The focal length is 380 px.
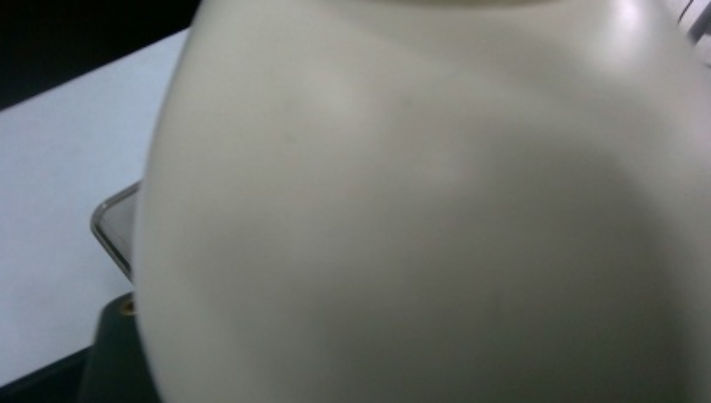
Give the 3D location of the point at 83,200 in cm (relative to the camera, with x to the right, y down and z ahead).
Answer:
(-18.1, -0.1, 25.1)

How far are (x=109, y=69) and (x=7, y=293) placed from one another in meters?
0.215

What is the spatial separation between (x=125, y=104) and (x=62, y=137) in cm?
5.2

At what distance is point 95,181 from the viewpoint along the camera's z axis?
26.1cm

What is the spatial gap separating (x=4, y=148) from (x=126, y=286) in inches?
6.73

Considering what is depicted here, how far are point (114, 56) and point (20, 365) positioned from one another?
281 mm

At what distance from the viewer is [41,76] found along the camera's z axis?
1.102 feet

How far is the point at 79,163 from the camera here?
0.271 m

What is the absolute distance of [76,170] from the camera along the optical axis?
26.7 centimetres

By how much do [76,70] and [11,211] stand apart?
0.161 metres

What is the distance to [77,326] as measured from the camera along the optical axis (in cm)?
20.0

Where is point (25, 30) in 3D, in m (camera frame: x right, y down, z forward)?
(-0.314, -0.163, 0.360)

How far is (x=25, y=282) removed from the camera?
0.215 meters

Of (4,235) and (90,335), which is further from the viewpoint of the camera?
(4,235)

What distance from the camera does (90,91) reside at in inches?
12.62

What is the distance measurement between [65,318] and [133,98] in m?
0.188

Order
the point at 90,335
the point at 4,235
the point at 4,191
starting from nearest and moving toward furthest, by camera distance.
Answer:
the point at 90,335
the point at 4,235
the point at 4,191

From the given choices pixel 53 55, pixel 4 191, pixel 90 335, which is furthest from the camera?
pixel 53 55

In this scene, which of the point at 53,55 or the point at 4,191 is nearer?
the point at 4,191

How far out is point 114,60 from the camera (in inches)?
13.88

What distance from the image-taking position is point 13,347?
0.194 metres

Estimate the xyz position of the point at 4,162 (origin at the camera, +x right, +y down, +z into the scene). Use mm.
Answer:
(-253, -28, 272)
